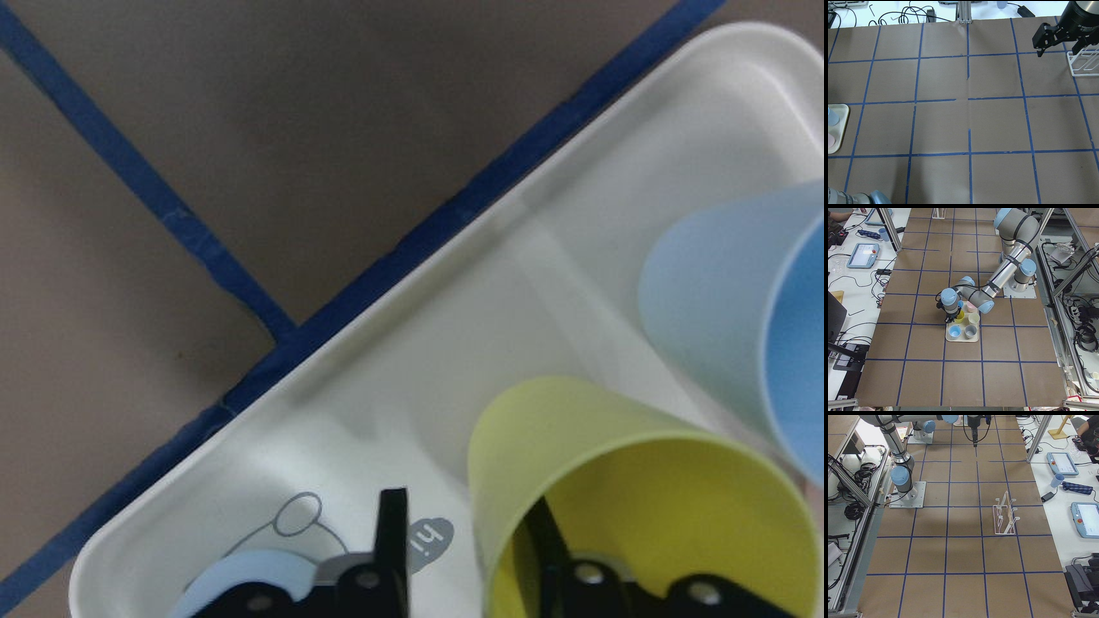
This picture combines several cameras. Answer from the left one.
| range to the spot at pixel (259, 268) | 19cm |
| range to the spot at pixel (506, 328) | 20cm |
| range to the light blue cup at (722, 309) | 14cm |
